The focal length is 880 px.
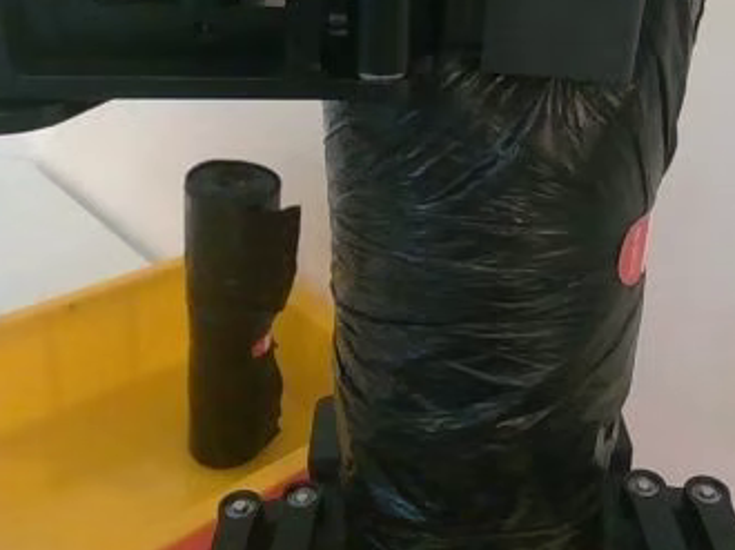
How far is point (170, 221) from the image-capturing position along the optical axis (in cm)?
62.4

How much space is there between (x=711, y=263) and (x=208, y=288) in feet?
0.733

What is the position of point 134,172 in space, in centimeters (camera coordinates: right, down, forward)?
(-16.6, -7.4, 64.1)

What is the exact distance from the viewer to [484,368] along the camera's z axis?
13.1 cm

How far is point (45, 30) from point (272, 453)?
40.7 centimetres

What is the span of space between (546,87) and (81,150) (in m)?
0.638

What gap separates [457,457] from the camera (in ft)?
0.459

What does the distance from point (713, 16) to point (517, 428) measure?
22.9 cm

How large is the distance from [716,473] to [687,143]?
0.139 metres

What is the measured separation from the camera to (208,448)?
0.470 m

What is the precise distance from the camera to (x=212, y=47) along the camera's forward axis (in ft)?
0.317

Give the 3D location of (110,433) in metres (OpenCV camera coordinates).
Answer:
(-0.139, 0.086, 0.493)

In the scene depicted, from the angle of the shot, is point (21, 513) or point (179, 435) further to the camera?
point (179, 435)

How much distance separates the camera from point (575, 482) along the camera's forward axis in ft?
0.474

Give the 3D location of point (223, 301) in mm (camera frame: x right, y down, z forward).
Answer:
(-66, 12, 418)

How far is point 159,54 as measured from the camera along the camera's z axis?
0.096m

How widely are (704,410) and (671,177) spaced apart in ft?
0.323

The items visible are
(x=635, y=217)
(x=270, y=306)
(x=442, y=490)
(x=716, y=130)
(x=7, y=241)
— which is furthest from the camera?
(x=7, y=241)

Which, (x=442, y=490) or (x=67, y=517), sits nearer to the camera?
(x=442, y=490)

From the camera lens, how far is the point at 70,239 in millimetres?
659

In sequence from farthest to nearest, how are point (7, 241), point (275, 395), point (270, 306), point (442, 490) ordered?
point (7, 241), point (275, 395), point (270, 306), point (442, 490)

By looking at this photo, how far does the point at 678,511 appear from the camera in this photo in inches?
5.79

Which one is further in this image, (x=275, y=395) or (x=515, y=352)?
(x=275, y=395)
